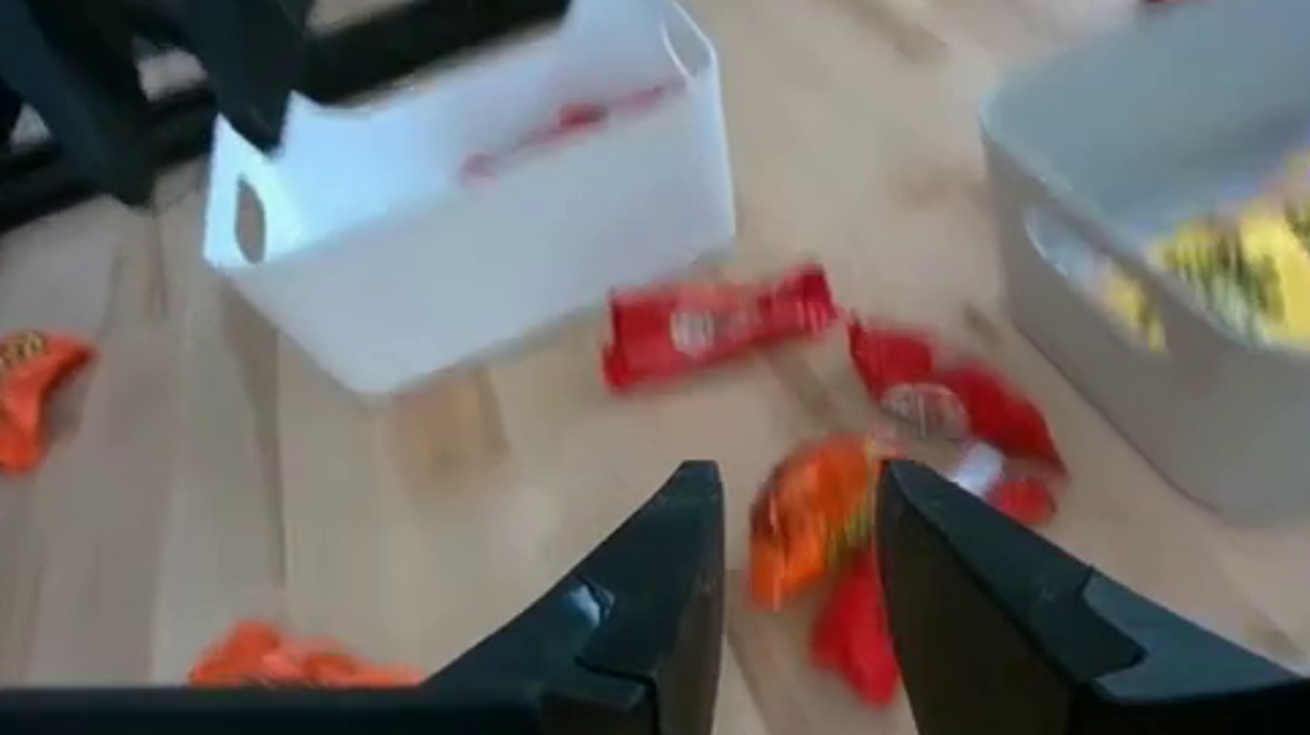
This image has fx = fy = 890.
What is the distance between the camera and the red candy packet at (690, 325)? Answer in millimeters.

327 millimetres.

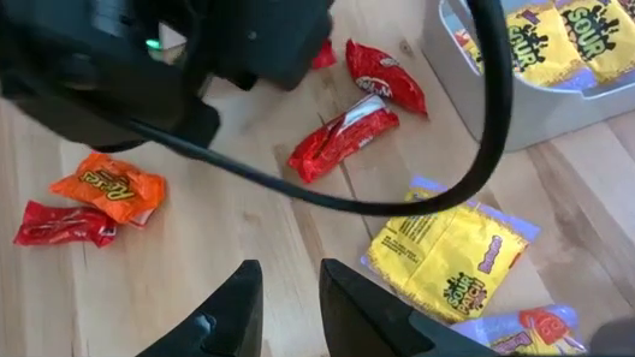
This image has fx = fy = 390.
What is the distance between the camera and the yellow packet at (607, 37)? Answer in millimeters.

249 millimetres.

